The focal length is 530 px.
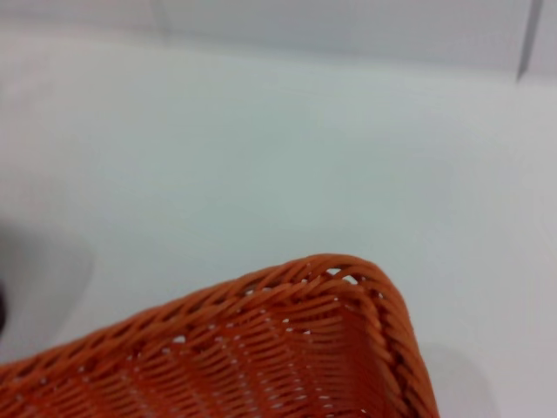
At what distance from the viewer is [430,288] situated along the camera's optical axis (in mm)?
374

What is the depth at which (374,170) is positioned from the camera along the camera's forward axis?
441 millimetres

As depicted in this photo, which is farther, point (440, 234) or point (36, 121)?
point (36, 121)

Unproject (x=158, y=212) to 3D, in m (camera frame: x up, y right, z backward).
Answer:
(-0.002, -0.107, -0.452)

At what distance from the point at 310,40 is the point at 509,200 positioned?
0.813 ft

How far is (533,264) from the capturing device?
1.225ft

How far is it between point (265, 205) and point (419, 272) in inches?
5.30

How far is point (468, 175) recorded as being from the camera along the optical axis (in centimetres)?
42.4

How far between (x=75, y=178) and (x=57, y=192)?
20 millimetres

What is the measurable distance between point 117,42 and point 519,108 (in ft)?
1.42

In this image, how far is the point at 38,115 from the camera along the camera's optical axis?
21.93 inches

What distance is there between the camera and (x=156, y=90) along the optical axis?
0.55 m

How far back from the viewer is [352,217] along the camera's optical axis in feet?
1.37

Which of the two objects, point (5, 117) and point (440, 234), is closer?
point (440, 234)

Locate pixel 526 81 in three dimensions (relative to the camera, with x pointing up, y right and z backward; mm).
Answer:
(114, 214, -471)

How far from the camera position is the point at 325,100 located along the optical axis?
50.1cm

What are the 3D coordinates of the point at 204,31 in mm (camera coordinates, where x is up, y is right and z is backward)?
(190, -86, -565)

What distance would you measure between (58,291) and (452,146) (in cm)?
33.9

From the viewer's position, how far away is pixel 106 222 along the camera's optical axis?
454 millimetres

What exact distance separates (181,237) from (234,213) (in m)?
0.05

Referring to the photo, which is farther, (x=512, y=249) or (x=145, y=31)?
(x=145, y=31)
